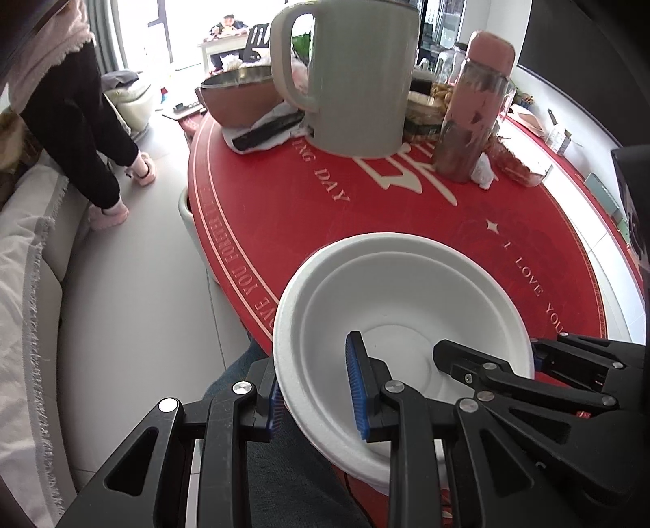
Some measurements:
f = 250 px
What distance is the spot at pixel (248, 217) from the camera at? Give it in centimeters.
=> About 25.3 cm
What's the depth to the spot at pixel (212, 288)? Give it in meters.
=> About 0.698 m
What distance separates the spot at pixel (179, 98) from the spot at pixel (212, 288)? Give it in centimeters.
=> About 221.8 cm
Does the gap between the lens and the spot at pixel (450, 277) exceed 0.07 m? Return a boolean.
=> True
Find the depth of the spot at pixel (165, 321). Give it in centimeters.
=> About 63.4 cm
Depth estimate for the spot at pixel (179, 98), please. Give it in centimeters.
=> About 164.0 cm
